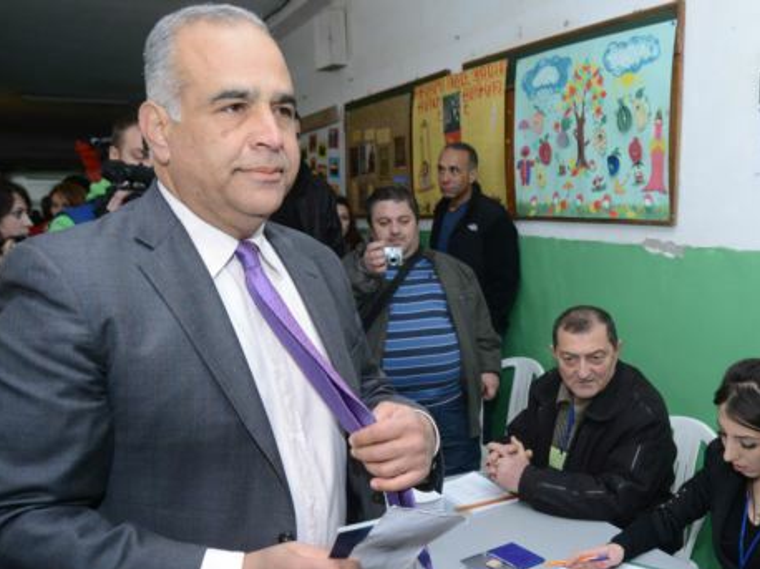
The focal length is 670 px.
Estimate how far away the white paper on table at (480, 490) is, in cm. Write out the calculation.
Opposite edges: (442, 495), (503, 489)
Physical size ≈ 19.3 cm
Size in pixels = sqrt((503 - 442)^2 + (495 - 489)^2) = 61 px
Distance = focal length * physical size / size in pixels = 670 * 19.3 / 61 = 212.0 cm
